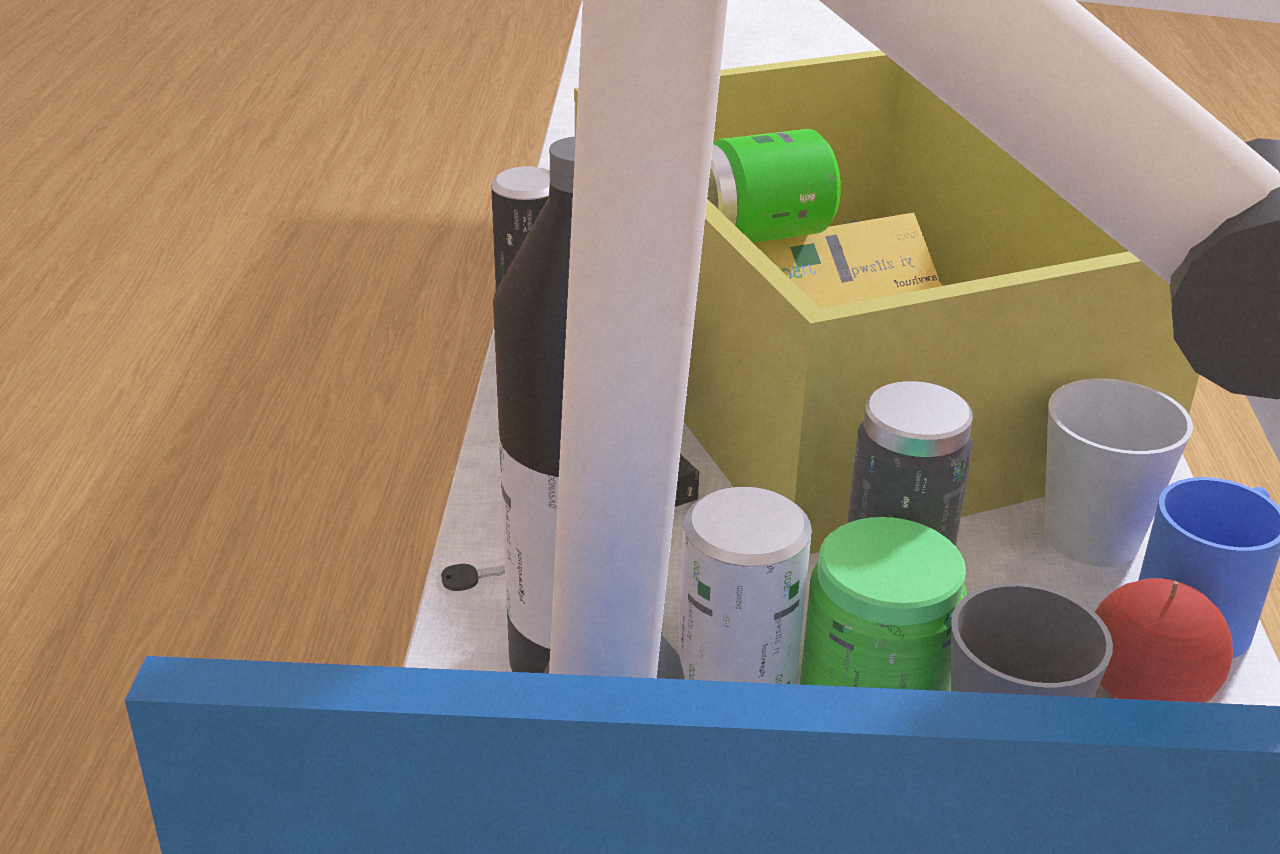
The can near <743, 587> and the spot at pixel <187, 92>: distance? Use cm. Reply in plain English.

Roughly 302.4 cm in a straight line.

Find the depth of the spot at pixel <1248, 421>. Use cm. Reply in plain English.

Around 229.5 cm.

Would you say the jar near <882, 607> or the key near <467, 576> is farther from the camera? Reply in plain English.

The key, by depth.

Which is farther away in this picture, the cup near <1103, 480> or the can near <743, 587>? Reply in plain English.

The cup lies farther out.

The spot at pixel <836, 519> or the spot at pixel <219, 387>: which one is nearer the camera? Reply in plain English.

The spot at pixel <836, 519> is the nearer one.

